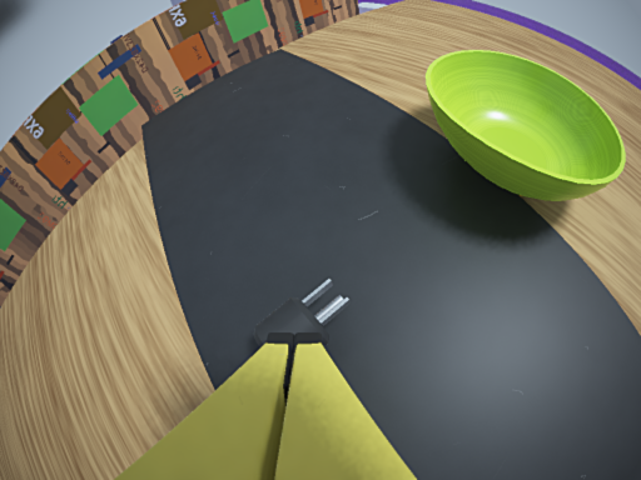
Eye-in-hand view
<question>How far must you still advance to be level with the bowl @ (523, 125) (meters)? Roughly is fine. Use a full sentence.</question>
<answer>Counting only the direction the gripper points, the bowl @ (523, 125) is ahead of the jaw tips by 0.11 meters.</answer>
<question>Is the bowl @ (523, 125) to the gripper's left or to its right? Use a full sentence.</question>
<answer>To reach the bowl @ (523, 125), the hand has to go right.</answer>
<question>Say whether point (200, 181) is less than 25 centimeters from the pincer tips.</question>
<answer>yes</answer>
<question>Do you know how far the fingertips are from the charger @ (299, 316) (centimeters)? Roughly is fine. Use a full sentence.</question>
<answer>The gap between the jaw tips and the charger @ (299, 316) is about 2 centimeters.</answer>
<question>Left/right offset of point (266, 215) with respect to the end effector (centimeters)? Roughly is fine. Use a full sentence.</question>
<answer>With respect to the gripper tips, the lateral displacement of point (266, 215) is 3 centimeters to the left.</answer>
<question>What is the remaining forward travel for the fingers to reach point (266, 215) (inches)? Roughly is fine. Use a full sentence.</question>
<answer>The approach-axis offset between the TCP and point (266, 215) is 4 inches.</answer>
